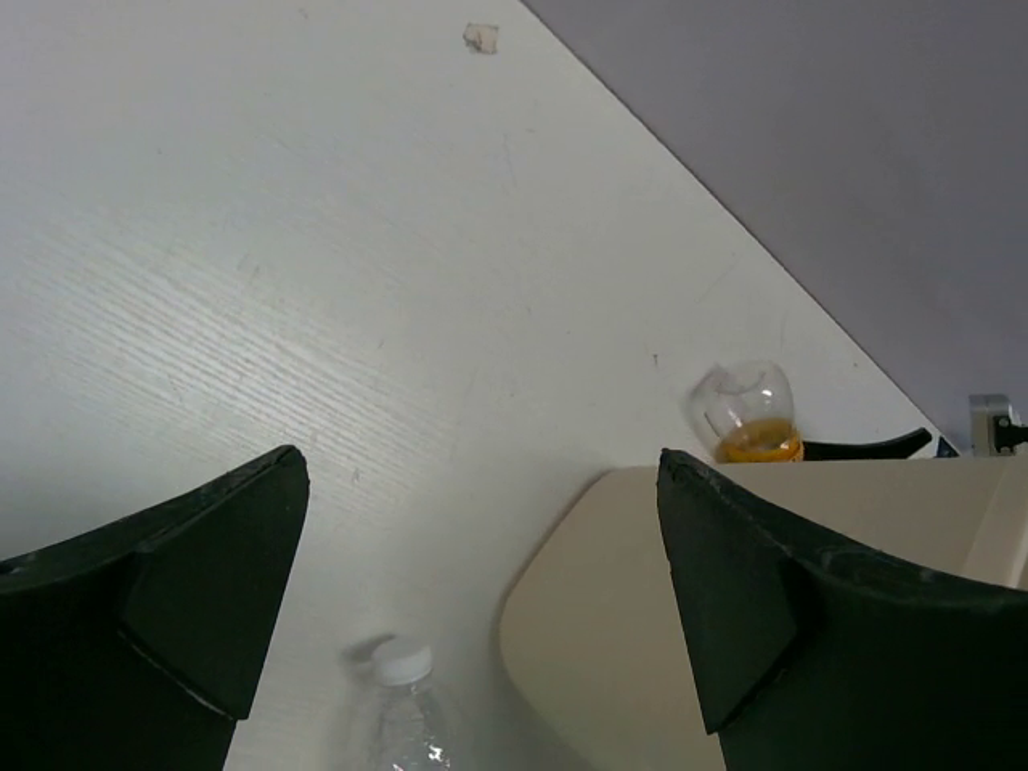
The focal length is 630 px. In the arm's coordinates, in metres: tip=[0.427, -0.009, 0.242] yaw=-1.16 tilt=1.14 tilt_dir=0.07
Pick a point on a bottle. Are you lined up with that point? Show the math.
Bottle: pixel (412, 722)
Going straight down, the gripper lands at: (250, 472)
Offset right in the picture ≈ 0.098 m
Offset up in the picture ≈ -0.144 m
Picture right, in the arm's axes = (cos(yaw), sin(yaw)) = (cos(-1.16), sin(-1.16)) = (0.399, -0.917)
Picture up, in the arm's axes = (-sin(yaw), cos(yaw)) = (0.917, 0.399)
Move = offset right · picture right + offset up · picture up = 0.098 · (0.399, -0.917) + (-0.144) · (0.917, 0.399) = (-0.093, -0.147) m
Target = tip + move = (0.427, -0.009) + (-0.093, -0.147) = (0.334, -0.156) m
Length of the move = √((-0.093)² + (-0.147)²) = 0.174 m
Lined up (within 0.02 m)? 0.174 ≥ 0.02, so no
